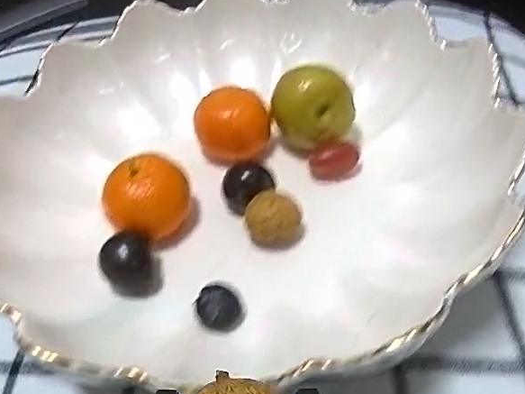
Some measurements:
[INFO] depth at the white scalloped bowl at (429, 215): 0.261 m
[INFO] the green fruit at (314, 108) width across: 0.045 m
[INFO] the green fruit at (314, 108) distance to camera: 0.285 m
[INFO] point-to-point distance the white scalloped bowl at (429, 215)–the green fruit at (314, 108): 0.082 m
